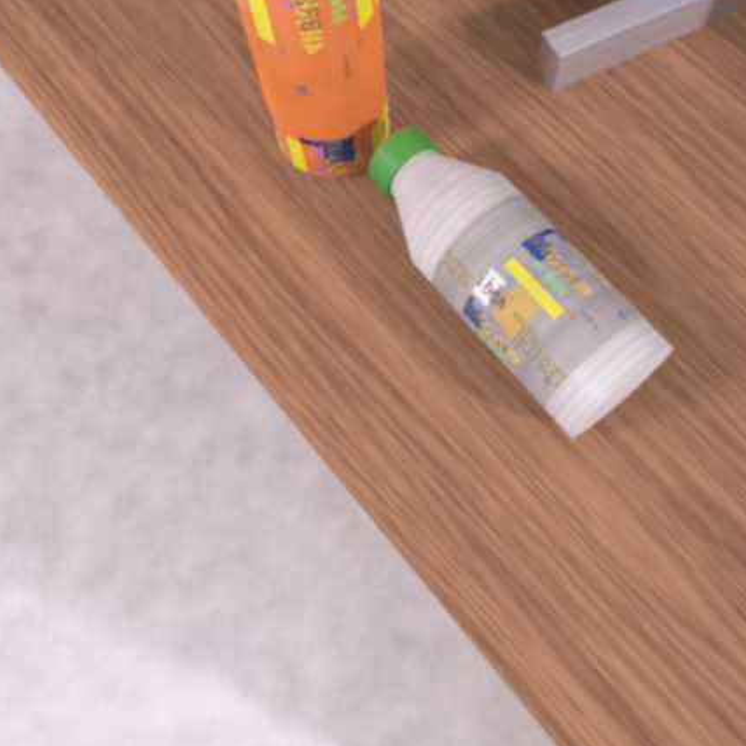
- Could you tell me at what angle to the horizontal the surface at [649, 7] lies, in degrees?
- Roughly 1°
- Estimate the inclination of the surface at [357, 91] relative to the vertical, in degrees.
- Roughly 0°
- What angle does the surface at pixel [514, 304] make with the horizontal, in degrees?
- Roughly 37°
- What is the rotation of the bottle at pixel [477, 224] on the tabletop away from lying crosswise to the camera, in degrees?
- Roughly 52°
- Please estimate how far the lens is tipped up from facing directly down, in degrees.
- Roughly 20°
